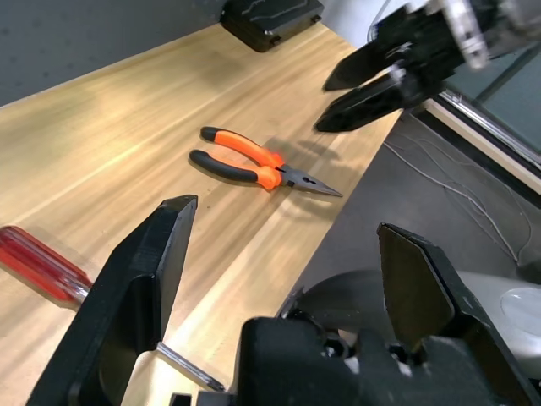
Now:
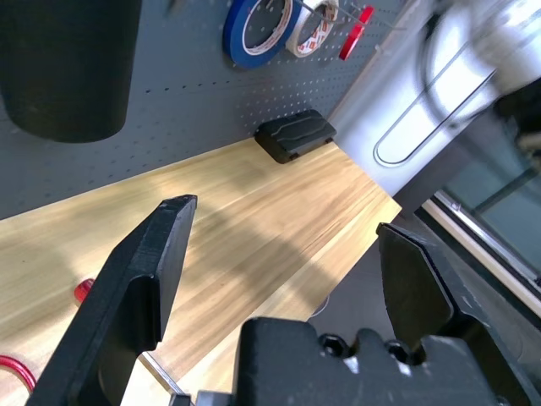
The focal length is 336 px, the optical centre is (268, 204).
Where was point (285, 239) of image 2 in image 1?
[283, 140]
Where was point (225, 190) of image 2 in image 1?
[194, 90]
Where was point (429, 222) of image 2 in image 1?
[429, 122]
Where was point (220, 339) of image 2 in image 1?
[216, 277]
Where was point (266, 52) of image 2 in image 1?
out of view
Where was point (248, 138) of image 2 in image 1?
[213, 24]
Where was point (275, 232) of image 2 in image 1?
[268, 133]
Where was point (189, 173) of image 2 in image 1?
[140, 73]
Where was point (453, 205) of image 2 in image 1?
[453, 98]
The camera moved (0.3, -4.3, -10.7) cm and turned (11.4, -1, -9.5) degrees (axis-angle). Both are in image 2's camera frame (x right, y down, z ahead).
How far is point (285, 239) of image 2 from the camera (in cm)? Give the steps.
Same point in image 1: (283, 140)
Lens distortion: small
Without the rotation = (283, 140) rotated by (-11.4, 1, 9.5) degrees = (293, 211)
Parallax in y = 211 - 239 = -28 px
Pixels from centre = 211 - 204 = 7 px
Depth = (focal length · move down - pixels from centre · move ahead) / parallax = (336 · (-4.3) - 7 · (-10.7)) / (-28) = (-1444.8 - (-74.9)) / (-28) = -1369.9 / (-28) = 48.9 cm
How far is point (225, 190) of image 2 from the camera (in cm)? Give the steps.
Same point in image 1: (194, 90)
Lens distortion: small
Without the rotation = (194, 90) rotated by (-11.4, 1, 9.5) degrees = (217, 151)
Parallax in y = 151 - 190 = -39 px
Pixels from centre = 151 - 204 = -53 px
Depth = (focal length · move down - pixels from centre · move ahead) / parallax = (336 · (-4.3) - (-53) · (-10.7)) / (-39) = (-1444.8 - 567.1) / (-39) = -2011.9 / (-39) = 51.6 cm
